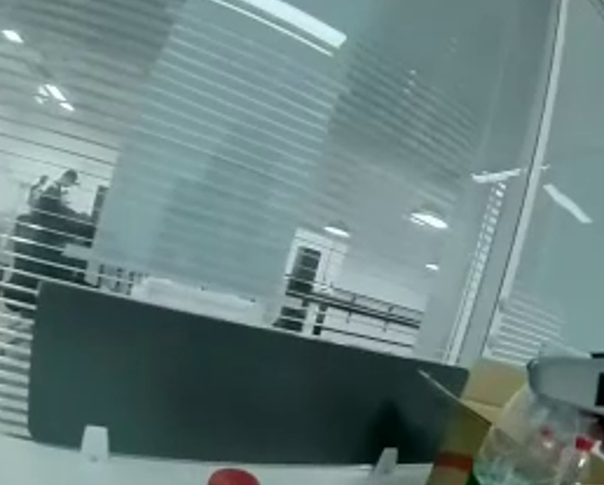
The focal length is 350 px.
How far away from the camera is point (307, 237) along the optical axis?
64.4 cm

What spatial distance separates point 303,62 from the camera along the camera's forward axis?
62.3 centimetres

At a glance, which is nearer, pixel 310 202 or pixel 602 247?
pixel 310 202

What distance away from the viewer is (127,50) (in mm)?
530

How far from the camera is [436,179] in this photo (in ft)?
2.354

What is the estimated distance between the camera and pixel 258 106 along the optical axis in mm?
606

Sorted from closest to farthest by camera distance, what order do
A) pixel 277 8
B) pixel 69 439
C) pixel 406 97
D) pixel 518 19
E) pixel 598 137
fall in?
pixel 69 439 < pixel 277 8 < pixel 406 97 < pixel 518 19 < pixel 598 137

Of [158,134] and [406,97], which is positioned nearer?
[158,134]

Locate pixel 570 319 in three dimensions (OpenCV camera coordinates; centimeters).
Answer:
(82.1, 21.4, 87.3)

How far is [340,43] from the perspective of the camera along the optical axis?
640 millimetres

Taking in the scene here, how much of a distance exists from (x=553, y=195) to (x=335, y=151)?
2.086 ft

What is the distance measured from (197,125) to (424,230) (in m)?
0.476

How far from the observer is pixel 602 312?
0.943 m

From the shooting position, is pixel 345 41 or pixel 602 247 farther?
pixel 602 247

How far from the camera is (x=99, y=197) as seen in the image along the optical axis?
1.736ft

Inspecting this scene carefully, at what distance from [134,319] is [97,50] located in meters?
0.417

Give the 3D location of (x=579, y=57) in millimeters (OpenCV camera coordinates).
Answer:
(823, -625, 864)

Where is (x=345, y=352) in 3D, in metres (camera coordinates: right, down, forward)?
(0.073, 0.191, 0.587)

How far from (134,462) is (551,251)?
41.92 inches

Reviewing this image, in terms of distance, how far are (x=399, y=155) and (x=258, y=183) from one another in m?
0.284

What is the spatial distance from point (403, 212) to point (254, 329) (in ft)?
1.244

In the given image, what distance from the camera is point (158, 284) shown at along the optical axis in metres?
0.561

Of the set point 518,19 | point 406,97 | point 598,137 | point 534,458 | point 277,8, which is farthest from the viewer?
point 598,137
